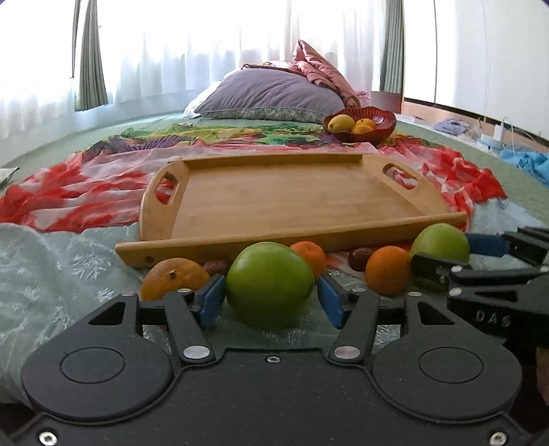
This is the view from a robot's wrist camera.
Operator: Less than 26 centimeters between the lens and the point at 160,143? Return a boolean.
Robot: False
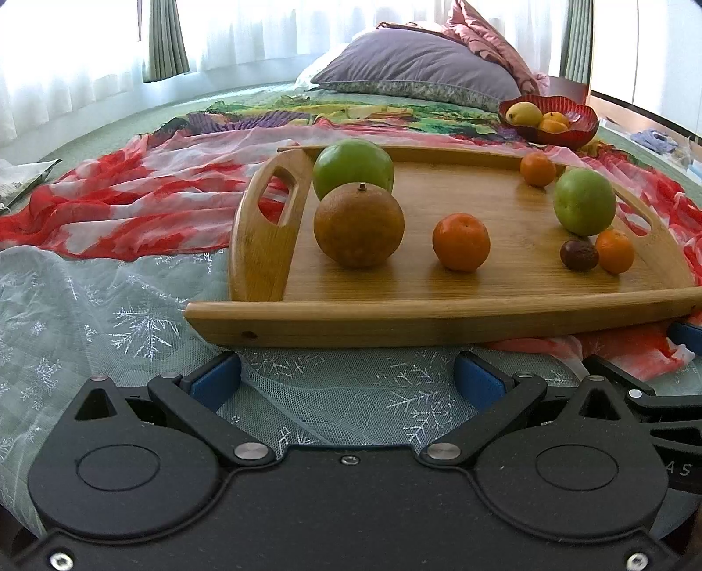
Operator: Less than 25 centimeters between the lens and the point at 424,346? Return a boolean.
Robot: True
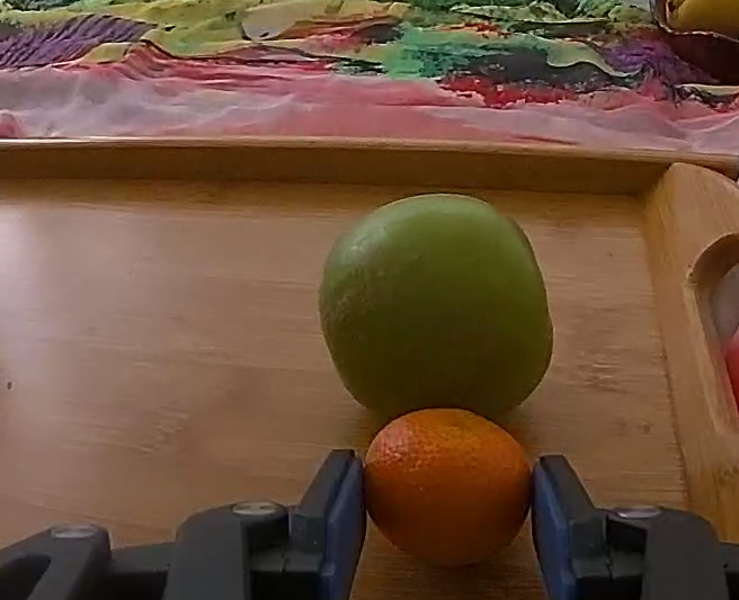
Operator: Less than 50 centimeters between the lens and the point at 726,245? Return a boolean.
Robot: True
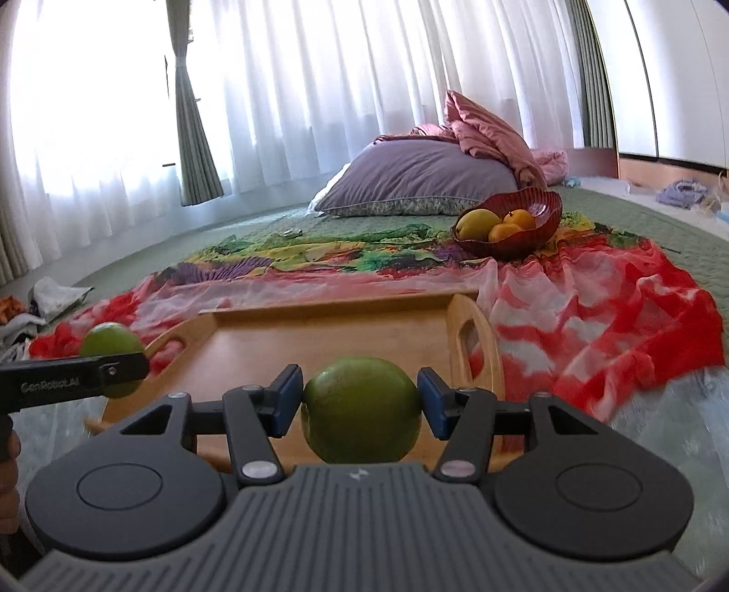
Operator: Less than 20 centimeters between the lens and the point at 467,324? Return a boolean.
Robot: False
